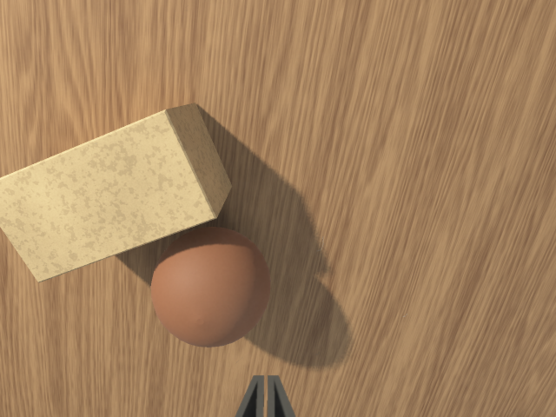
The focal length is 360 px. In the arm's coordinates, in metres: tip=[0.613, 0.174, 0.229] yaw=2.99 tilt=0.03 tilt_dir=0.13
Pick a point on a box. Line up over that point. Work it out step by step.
Box: at (114, 193)
Spot straight below the gripper: (274, 217)
Error right in the image ≈ -0.073 m
Error up in the image ≈ 0.030 m
Image right, in the arm's axes = (cos(yaw), sin(yaw)) = (cos(2.99), sin(2.99)) = (-0.989, 0.151)
Image up, in the arm's axes = (-sin(yaw), cos(yaw)) = (-0.151, -0.989)
Move = error right * image right + error up * image up = -0.073 * (-0.989, 0.151) + 0.030 * (-0.151, -0.989) = (0.068, -0.041) m
Goal = tip + move = (0.613, 0.174) + (0.068, -0.041) = (0.681, 0.133) m
Distance to move = sqrt(0.068^2 + (-0.041)^2) = 0.079 m
Lined up before the move (within 0.02 m)? 0.079 >= 0.02, so no
